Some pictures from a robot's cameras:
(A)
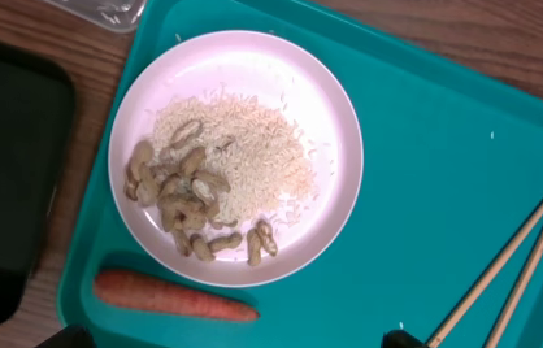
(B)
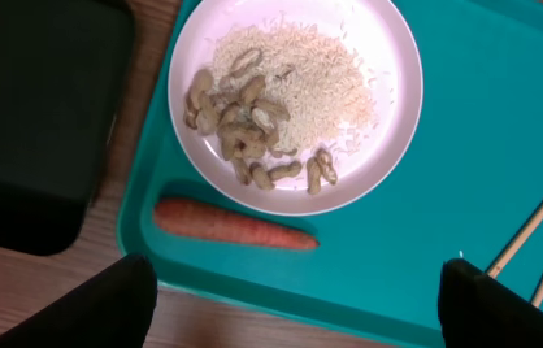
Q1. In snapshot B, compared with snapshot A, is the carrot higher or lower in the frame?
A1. Higher

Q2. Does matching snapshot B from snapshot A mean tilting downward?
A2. Yes

